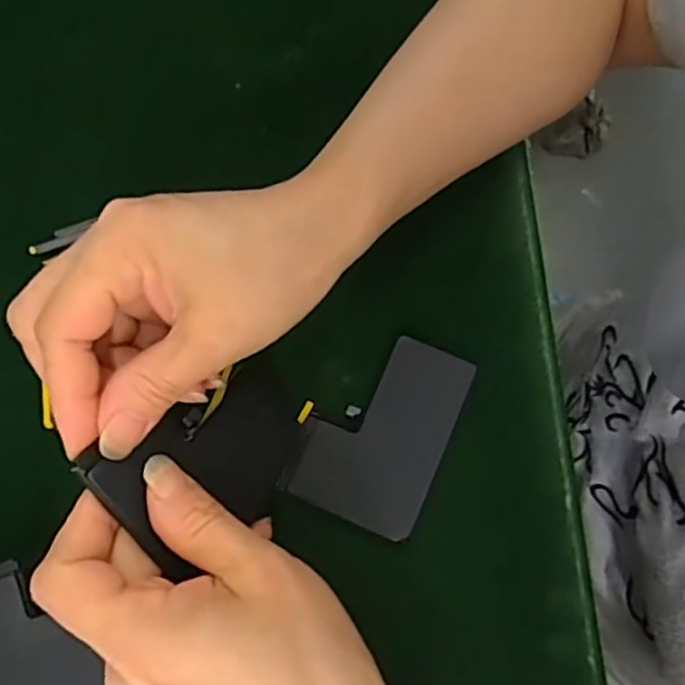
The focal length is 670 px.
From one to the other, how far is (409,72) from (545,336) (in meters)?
0.137

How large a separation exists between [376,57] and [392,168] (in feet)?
0.479

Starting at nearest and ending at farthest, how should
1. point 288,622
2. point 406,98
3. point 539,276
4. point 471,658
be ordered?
1. point 288,622
2. point 406,98
3. point 471,658
4. point 539,276

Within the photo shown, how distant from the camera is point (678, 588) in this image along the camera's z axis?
0.273m

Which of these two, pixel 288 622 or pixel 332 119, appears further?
pixel 332 119

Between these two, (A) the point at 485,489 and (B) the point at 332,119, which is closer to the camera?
(A) the point at 485,489

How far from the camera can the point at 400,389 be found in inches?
12.38

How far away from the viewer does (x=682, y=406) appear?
278mm

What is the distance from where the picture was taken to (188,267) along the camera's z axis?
21.3 centimetres

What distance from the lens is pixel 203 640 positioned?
0.198 metres

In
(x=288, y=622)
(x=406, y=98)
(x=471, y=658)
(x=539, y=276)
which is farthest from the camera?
(x=539, y=276)

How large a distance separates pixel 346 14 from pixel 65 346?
0.825ft

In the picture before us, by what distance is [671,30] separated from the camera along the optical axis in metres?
0.283

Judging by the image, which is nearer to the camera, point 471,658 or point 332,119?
point 471,658

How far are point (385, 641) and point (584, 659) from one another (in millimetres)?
87

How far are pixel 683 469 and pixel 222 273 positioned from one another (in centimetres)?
20.6

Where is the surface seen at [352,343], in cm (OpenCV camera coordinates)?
(0.5, 0.1, 32.2)

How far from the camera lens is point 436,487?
308 millimetres

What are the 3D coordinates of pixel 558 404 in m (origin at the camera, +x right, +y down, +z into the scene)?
(0.101, 0.029, 0.314)

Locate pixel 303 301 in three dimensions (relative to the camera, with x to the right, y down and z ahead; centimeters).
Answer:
(-1.4, -1.4, 23.4)

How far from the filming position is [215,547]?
0.723 feet

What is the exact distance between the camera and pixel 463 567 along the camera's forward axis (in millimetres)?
303

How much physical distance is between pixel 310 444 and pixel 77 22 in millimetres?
281
